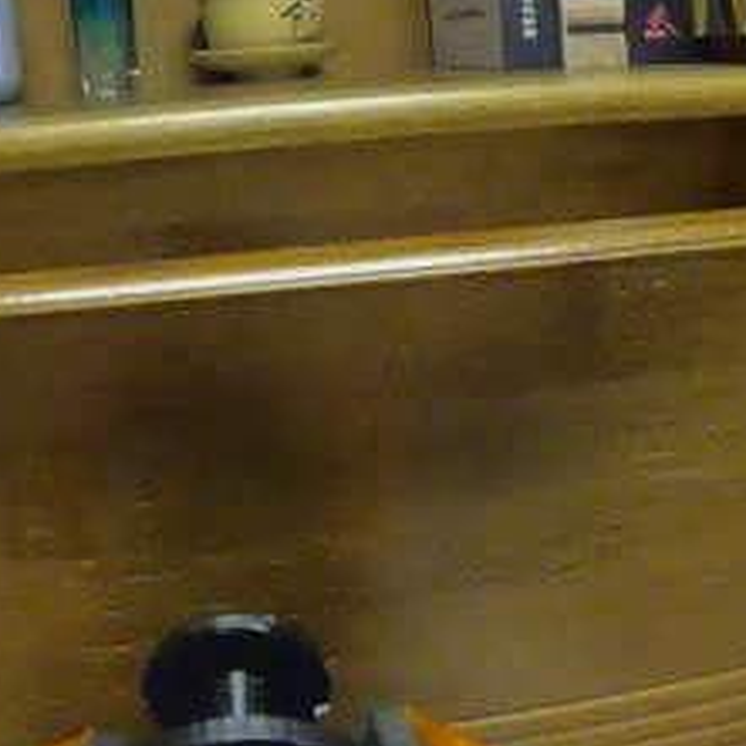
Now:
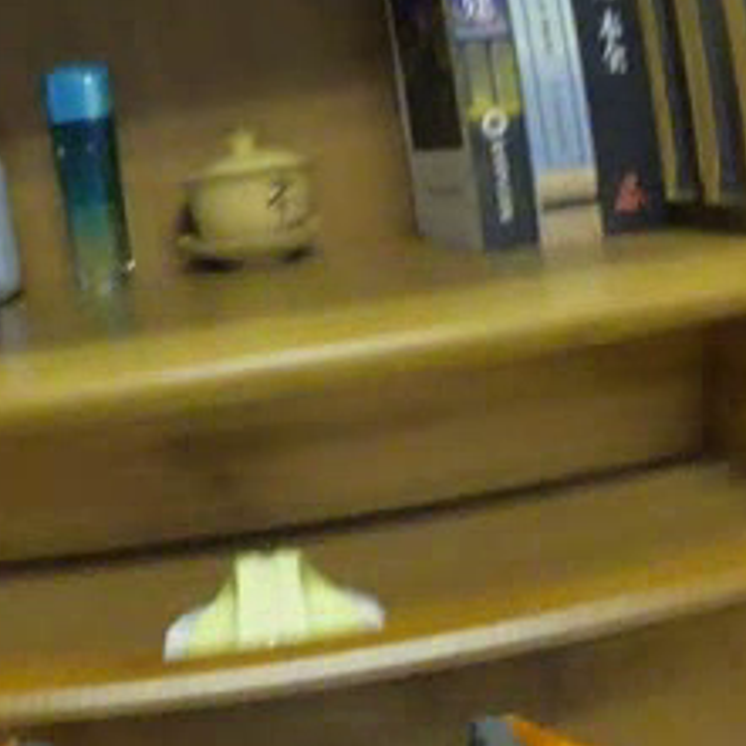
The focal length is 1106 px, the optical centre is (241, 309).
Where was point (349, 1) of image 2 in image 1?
out of view
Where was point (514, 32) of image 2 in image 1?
out of view
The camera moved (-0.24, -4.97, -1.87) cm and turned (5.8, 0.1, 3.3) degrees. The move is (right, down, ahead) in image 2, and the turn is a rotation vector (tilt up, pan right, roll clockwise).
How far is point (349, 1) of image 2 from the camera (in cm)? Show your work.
Match in image 1: out of view, so can't triangulate
Depth by eye ≈ 64.2 cm
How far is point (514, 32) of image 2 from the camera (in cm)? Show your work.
Match in image 1: out of view, so can't triangulate
Depth by eye ≈ 49.4 cm
